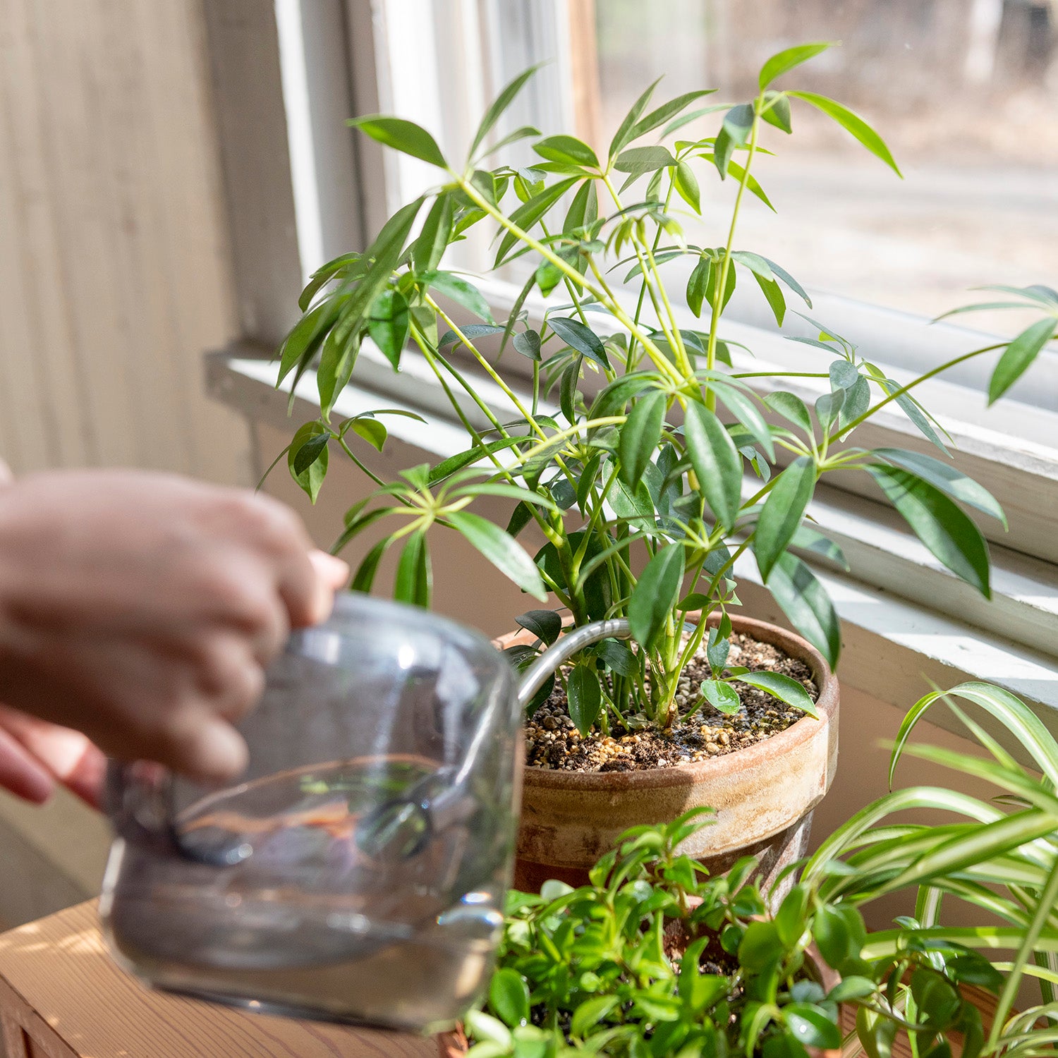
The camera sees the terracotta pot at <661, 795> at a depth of 77.6 centimeters.
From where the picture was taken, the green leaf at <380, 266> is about 72.2 centimeters away.
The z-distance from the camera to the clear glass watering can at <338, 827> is 62.0 centimeters.
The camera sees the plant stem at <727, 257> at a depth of 74.6 centimeters.
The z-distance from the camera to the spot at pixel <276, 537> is 56.5 centimeters.
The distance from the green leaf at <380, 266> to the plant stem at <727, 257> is 15.1 centimeters.
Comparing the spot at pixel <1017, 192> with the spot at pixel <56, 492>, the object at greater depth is the spot at pixel <1017, 192>.
